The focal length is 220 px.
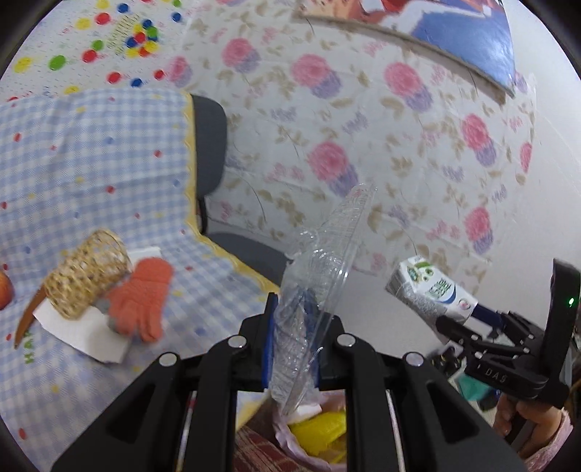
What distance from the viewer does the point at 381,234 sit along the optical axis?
603 millimetres

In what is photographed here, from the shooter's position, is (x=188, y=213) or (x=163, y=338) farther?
(x=188, y=213)

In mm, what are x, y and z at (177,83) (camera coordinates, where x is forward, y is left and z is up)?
(571, 407, 580)

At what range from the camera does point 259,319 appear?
92 mm

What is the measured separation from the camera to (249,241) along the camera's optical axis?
52.5 centimetres

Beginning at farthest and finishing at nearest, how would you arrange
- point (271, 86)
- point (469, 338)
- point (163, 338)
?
1. point (271, 86)
2. point (163, 338)
3. point (469, 338)

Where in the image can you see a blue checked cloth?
(90, 155)

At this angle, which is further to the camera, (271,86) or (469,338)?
(271,86)

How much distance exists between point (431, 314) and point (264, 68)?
0.705m

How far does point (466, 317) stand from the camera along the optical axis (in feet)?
0.565

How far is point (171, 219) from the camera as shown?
1.548 feet

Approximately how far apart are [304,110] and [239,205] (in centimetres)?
35.1

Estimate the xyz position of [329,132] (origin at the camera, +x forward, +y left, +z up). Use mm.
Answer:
(538, -106, 300)

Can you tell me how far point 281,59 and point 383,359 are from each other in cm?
71.0

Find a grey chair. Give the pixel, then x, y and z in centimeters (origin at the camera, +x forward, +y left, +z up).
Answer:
[208,145], at (48.7, 20.0, 24.6)

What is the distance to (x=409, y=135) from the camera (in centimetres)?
48.0

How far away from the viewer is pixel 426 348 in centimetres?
70.5

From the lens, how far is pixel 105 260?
227 millimetres

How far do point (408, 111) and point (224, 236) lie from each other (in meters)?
0.584

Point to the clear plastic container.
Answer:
[320,283]
